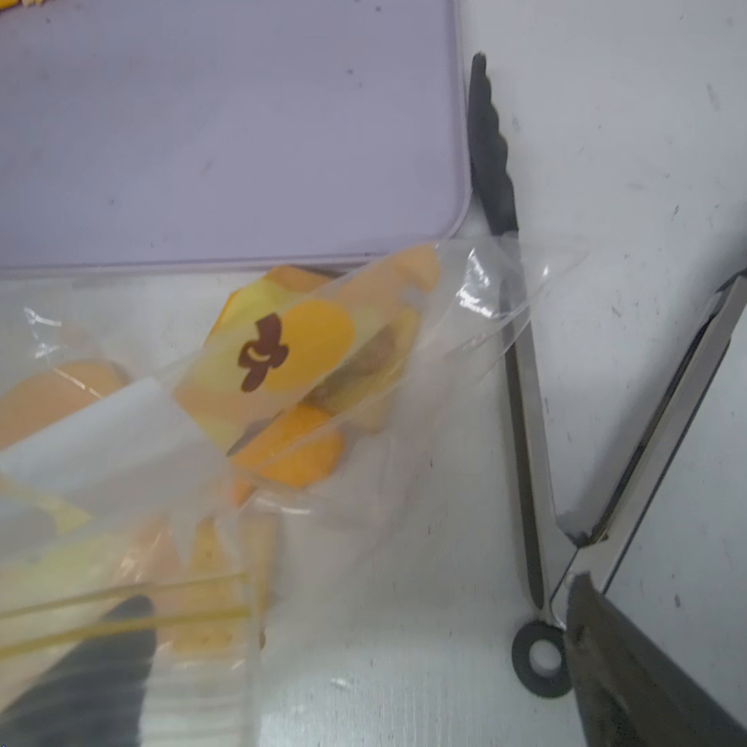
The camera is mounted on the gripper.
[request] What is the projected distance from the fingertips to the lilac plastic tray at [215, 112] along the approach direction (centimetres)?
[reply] About 22.5 cm along the axis.
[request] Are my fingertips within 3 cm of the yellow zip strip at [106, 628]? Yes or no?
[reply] no
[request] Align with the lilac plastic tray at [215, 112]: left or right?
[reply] Confirmed: left.
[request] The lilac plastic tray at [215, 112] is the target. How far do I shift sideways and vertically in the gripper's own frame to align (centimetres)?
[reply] The gripper should go 6.3 cm to the left and 8.3 cm up.
